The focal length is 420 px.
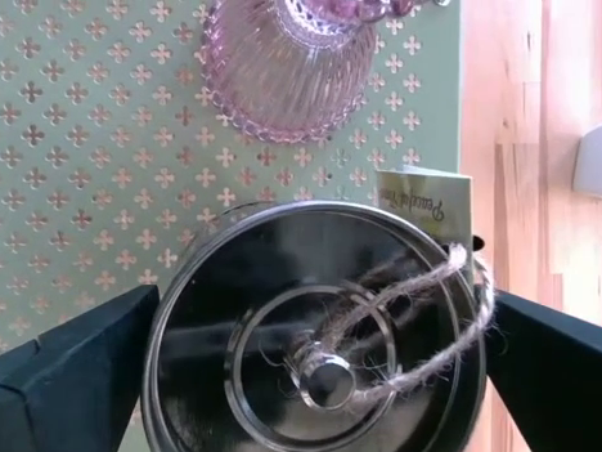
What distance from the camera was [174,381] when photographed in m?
0.085

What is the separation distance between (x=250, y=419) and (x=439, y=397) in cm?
4.3

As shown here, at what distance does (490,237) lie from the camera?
1.210 feet

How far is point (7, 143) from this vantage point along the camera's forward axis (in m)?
0.148

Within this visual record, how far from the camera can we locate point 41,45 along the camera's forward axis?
0.485ft

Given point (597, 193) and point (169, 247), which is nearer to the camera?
point (169, 247)

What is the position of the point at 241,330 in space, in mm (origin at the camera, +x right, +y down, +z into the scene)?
(-13, 22, 87)

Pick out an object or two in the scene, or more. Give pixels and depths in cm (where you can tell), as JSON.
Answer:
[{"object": "shiny metal holder", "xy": [296, 339], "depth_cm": 8.9}, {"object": "small paper tag", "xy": [423, 202]}]

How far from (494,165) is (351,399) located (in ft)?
1.089

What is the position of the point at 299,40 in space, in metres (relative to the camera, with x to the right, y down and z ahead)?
(-0.001, -0.055, 0.124)

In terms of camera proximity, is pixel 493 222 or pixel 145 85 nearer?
pixel 145 85

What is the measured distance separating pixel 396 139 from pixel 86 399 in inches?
5.96

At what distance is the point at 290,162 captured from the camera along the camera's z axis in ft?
0.564

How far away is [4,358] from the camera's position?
0.210 ft

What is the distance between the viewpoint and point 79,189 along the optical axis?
154 millimetres

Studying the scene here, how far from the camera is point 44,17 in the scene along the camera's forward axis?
147 millimetres

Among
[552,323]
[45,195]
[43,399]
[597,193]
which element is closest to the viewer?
[43,399]

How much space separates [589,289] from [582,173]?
109 millimetres
